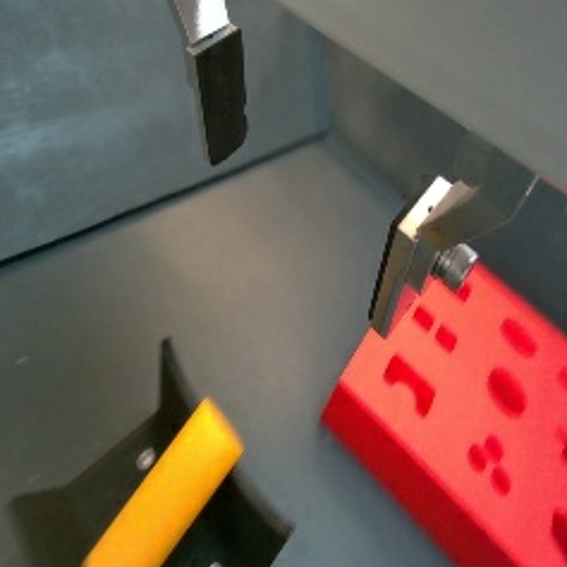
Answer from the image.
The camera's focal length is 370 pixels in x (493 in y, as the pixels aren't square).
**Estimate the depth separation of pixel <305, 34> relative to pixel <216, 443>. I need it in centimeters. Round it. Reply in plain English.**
Pixel <305, 34> sits 36 centimetres further back.

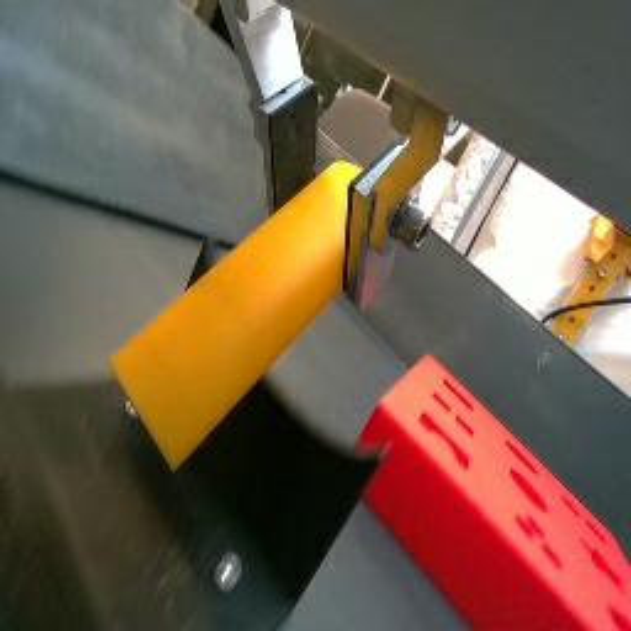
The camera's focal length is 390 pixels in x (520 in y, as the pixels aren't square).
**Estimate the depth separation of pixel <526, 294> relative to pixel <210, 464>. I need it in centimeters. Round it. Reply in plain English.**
Pixel <526, 294> sits 39 centimetres further back.

